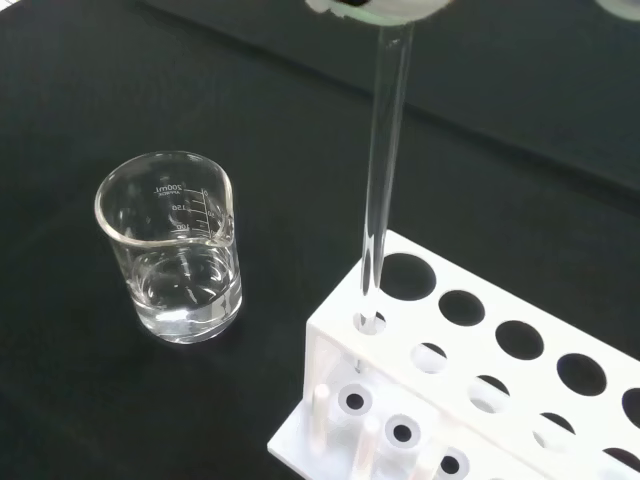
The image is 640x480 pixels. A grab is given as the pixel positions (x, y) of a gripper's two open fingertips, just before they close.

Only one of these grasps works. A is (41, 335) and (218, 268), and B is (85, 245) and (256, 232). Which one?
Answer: B

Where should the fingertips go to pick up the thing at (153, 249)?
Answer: [[85, 251], [254, 215]]

